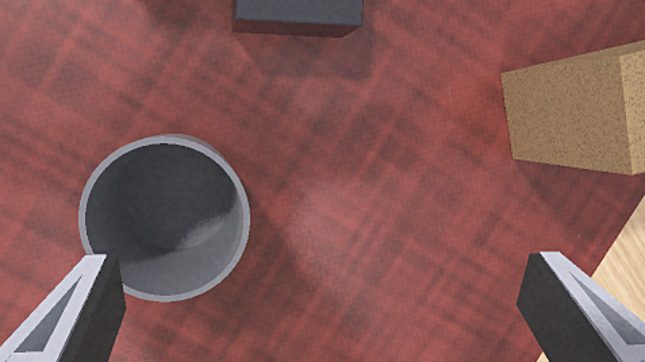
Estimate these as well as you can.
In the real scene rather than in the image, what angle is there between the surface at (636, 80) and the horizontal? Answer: Approx. 0 degrees
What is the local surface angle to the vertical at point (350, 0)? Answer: Approx. 90 degrees
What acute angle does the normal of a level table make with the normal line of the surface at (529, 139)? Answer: Approx. 90 degrees
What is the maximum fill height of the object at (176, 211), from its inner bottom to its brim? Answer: Approx. 2 inches
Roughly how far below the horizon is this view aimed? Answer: Approx. 77 degrees
